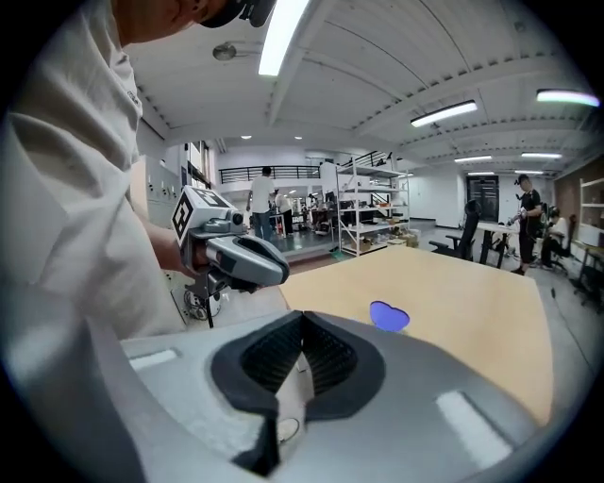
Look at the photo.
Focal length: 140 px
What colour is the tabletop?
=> Light tan
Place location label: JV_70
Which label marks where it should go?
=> It should go to the location labelled JV_70.
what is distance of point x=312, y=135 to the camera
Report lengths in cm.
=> About 261.0 centimetres.
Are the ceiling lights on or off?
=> On
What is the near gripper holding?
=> The near gripper isn't holding anything.
